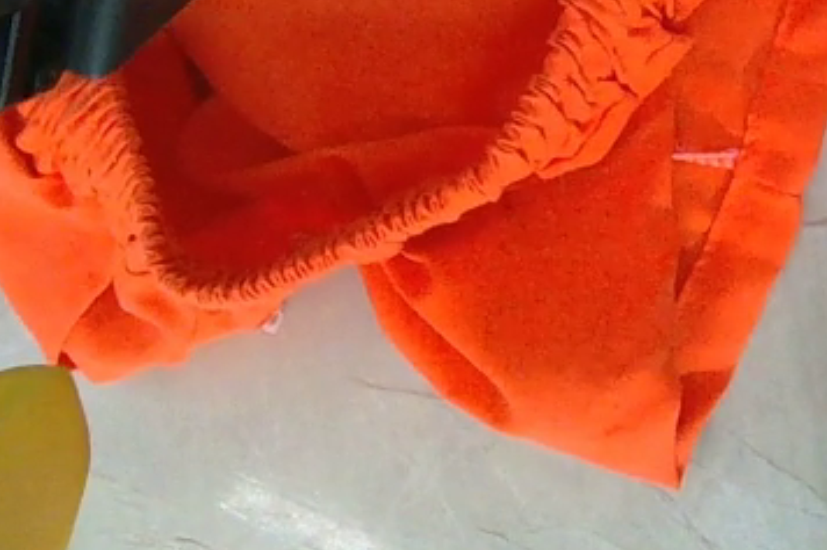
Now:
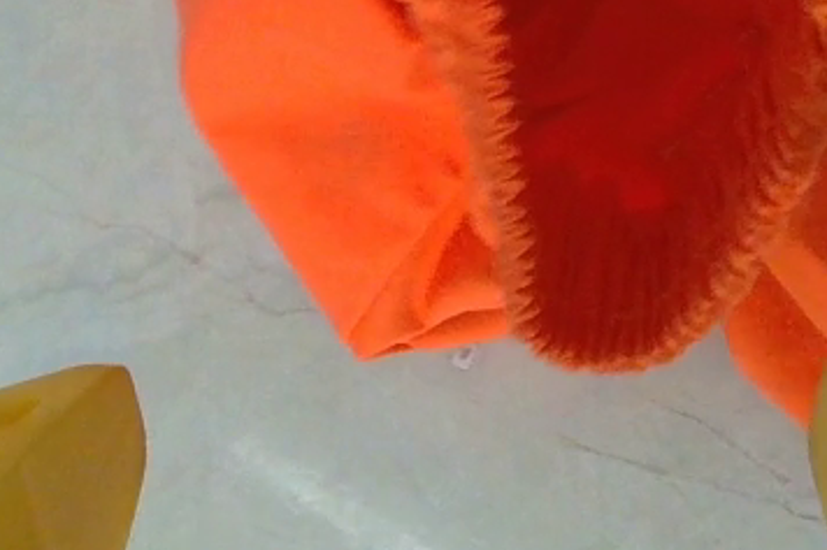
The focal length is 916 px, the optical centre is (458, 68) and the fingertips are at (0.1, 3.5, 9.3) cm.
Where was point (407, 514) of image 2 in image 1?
[237, 467]
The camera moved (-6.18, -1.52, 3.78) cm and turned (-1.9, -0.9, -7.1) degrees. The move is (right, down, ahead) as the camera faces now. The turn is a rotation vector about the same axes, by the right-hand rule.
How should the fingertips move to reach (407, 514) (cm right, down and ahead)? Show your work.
In image 1: (237, 467)
Lens distortion: small
With the camera's turn undone = (237, 467) rotated by (1.9, 0.9, 7.1) degrees = (210, 401)
Shift in x = 210 - 407 = -197 px
Pixels from centre = 210 - 458 = -248 px
Depth = (focal length * move right - pixels from centre * move ahead) / shift = (916 * (-6.18) - (-248) * 3.78) / (-197) = (-5660.88 - (-937.44)) / (-197) = -4723.44 / (-197) = 24.0 cm
Right of the camera = (x - centre x) * depth / focal length = (407 - 458) * 24.0 / 916 = -1.3 cm
Down from the camera = (y - centre y) * depth / focal length = (514 - 68) * 24.0 / 916 = 11.7 cm
From the fingertips = (right, down, depth) - fingertips = (-1.3, 11.7, 24.0) - (0.1, 3.5, 9.3) = (-1.4, 8.2, 14.7) cm
Between the fingers? no
